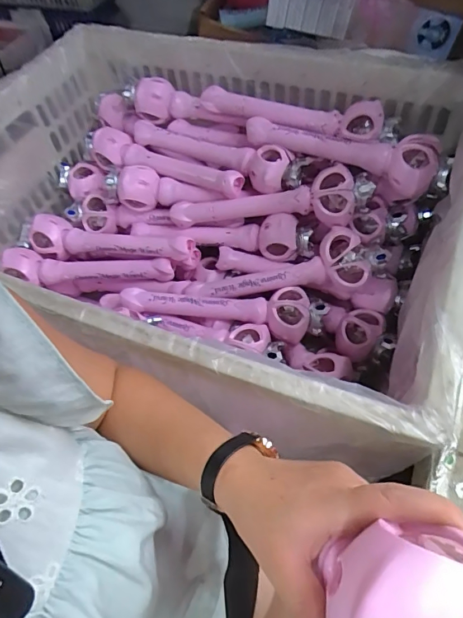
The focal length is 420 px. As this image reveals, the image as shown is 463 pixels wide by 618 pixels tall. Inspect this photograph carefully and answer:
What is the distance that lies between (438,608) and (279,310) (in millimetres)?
600

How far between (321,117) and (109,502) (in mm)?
705

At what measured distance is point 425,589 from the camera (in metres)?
0.17

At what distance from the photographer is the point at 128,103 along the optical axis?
0.84m

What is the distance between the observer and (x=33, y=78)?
781 millimetres

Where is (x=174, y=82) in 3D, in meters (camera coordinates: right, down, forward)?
(-0.113, -0.449, 0.841)

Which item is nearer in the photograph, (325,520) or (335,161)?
(325,520)

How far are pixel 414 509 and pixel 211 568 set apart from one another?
0.732 feet

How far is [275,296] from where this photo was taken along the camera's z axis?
741 mm

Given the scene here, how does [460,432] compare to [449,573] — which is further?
[460,432]

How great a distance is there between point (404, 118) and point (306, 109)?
174 mm

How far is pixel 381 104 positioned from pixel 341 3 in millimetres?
180

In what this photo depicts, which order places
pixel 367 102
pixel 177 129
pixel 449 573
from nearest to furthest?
pixel 449 573, pixel 367 102, pixel 177 129

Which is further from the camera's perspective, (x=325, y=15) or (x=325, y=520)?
(x=325, y=15)

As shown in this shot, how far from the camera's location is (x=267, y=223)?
770 millimetres

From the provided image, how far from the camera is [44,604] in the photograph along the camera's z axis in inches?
8.69

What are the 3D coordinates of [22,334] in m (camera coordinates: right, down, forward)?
(-0.092, 0.011, 0.187)

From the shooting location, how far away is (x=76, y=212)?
847 millimetres

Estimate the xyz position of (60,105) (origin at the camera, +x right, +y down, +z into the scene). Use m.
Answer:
(-0.341, -0.406, 0.849)

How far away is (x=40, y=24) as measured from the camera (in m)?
1.53

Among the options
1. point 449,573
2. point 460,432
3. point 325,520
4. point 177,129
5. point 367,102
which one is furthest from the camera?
point 177,129

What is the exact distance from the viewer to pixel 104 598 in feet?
0.78

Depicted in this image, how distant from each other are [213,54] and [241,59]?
6.0 cm
